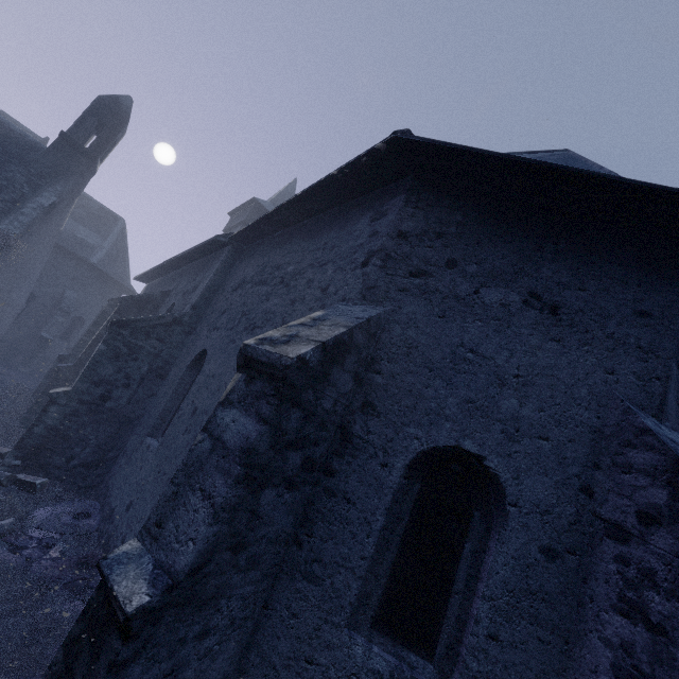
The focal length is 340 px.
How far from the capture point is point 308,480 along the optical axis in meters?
3.32

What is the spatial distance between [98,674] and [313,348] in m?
2.49

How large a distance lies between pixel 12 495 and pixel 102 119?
14575mm

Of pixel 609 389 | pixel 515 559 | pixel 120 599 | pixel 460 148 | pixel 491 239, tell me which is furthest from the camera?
pixel 491 239

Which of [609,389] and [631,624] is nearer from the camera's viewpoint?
[631,624]

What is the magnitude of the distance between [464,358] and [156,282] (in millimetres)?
16767

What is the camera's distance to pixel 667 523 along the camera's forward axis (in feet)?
8.53

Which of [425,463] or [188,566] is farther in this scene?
[425,463]

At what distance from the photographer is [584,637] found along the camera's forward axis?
2.76 meters

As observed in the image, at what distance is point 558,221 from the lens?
4.22m

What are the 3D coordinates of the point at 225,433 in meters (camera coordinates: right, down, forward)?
(-0.94, 0.77, 2.80)

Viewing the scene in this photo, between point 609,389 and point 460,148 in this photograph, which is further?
point 460,148

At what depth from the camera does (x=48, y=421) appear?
704cm

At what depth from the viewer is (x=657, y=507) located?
8.86ft

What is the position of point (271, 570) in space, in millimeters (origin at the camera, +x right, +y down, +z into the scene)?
(-628, 2116, 3113)

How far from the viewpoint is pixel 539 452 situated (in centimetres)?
335

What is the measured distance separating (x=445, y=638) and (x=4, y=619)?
4.88m

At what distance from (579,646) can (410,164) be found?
531cm

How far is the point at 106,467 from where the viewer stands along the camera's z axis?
25.1 feet

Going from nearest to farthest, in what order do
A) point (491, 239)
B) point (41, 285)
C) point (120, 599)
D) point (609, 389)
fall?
point (120, 599) < point (609, 389) < point (491, 239) < point (41, 285)

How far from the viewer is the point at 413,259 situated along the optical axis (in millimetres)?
4297

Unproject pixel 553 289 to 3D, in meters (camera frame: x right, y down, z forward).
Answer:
(2.47, -0.58, 3.92)

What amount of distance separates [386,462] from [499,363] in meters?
1.62
